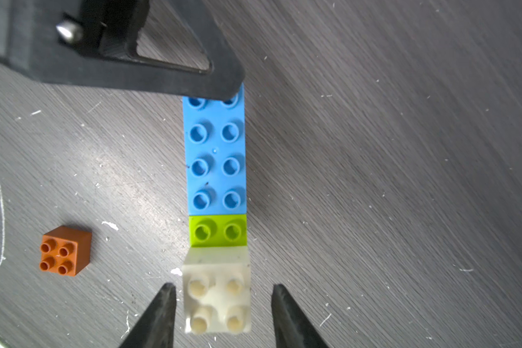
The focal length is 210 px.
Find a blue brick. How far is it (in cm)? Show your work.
Pixel: (213, 118)
Opposite edges: (185, 152), (245, 150)
Size in pixels = √((245 − 185)² + (152 − 150)²) = 60 px
True size ≈ 3.0 cm
Depth = focal length × true size / size in pixels = 210 × 3.0 / 60 = 10.5 cm
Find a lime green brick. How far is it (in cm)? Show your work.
Pixel: (215, 231)
Opposite edges: (189, 231), (246, 230)
Size in pixels = √((246 − 189)² + (231 − 230)²) = 57 px
True size ≈ 2.9 cm
Depth = focal length × true size / size in pixels = 210 × 2.9 / 57 = 10.7 cm
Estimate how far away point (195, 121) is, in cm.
10.0
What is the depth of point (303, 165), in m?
0.182
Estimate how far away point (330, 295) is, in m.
0.199
